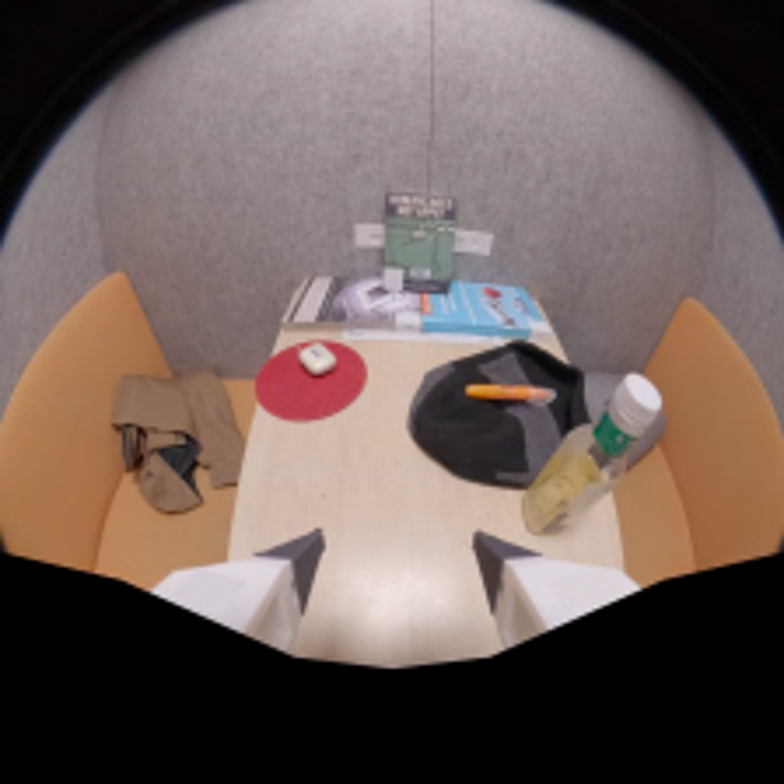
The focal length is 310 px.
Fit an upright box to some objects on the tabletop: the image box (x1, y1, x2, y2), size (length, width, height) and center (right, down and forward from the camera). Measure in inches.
1. clear plastic bottle: [522, 374, 662, 532]; [2.4, 1.8, 8.0]; [6.5, 2.9, 9.0] in

